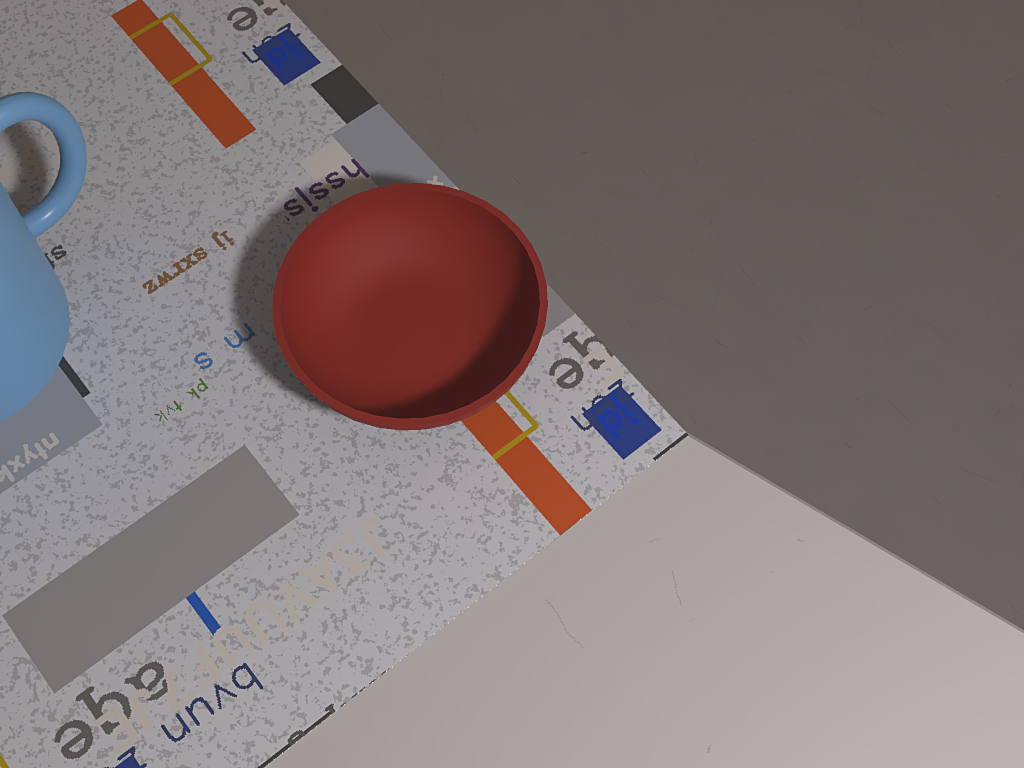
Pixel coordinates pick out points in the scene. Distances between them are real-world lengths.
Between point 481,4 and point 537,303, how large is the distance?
135.2 cm

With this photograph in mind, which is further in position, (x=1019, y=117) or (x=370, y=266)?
(x=1019, y=117)

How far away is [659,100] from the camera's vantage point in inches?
67.66

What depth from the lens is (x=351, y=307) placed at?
1.760ft

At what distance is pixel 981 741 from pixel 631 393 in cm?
17.5

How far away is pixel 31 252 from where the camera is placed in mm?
496

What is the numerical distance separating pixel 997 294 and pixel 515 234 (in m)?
1.226

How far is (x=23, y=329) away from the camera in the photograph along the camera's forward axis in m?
0.495

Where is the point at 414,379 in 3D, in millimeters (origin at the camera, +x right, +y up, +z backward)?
(-37, 2, -524)

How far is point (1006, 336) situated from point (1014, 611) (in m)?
0.328

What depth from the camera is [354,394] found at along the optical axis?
20.28 inches

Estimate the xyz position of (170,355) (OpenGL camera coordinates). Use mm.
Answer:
(-133, 11, -532)

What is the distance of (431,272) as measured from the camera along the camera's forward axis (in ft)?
1.782

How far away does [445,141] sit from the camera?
1691mm

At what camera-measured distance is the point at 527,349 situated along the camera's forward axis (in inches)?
19.66

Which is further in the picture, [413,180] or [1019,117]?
[1019,117]

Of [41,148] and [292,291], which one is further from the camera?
[41,148]
